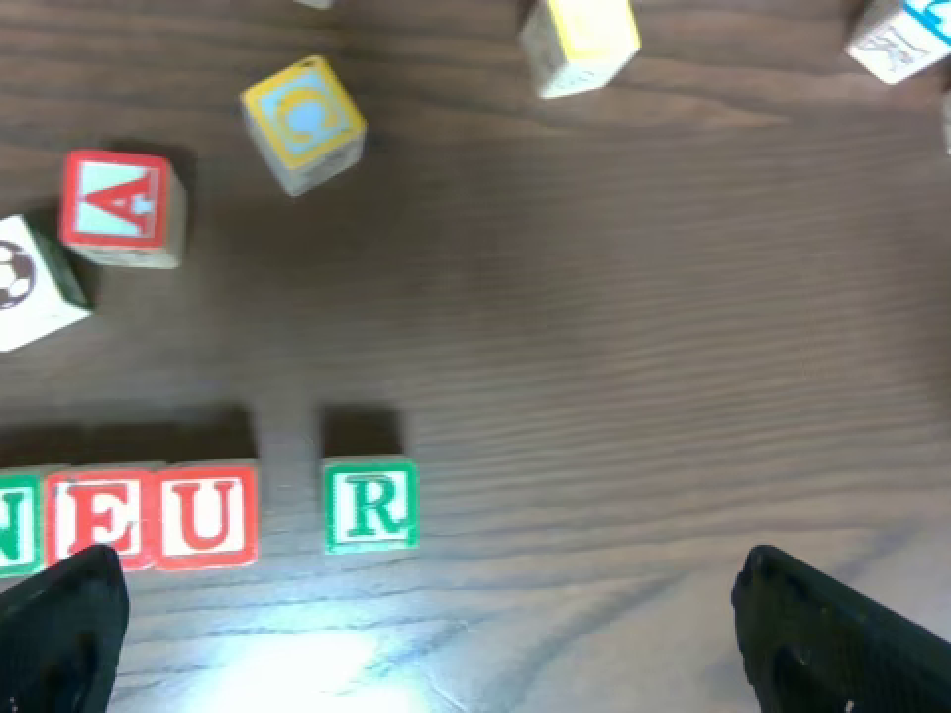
Across and up/down, how far is the picture cube seen at (916, 30) from where the TCP is pointing? Reply in plain English.
Approximately 7.9 in to the right and 3.1 in up.

Across and up/down, how far is the red-faced cube seen at (123, 220) from where the TCP is pointing? Reply in plain English.
Approximately 3.6 in to the left and 0.9 in up.

Across and up/down, how far is the yellow-faced cube seen at (581, 36) from where the TCP is pointing? Reply in plain English.
Approximately 2.2 in to the right and 2.9 in up.

